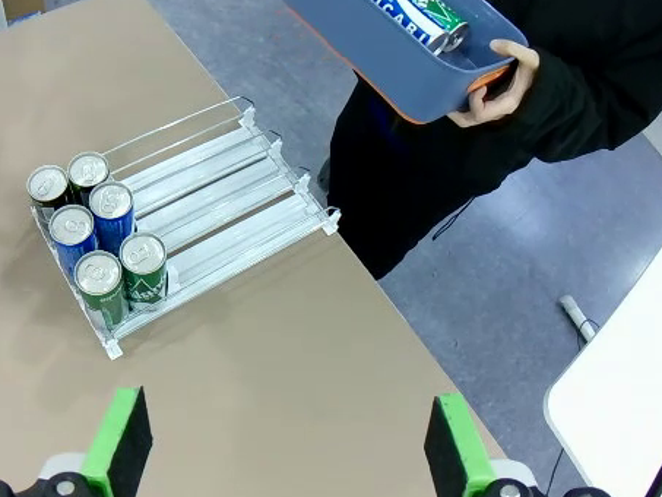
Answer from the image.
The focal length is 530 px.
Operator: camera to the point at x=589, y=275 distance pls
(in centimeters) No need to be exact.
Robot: Approximately 216 cm.
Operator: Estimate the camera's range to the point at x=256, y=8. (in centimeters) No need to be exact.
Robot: Approximately 227 cm.
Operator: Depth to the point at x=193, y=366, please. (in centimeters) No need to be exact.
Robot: Approximately 64 cm.
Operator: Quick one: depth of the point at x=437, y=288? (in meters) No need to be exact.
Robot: Approximately 1.90 m.
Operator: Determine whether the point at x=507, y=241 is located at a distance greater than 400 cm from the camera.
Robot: No.
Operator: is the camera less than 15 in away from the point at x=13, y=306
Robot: No.
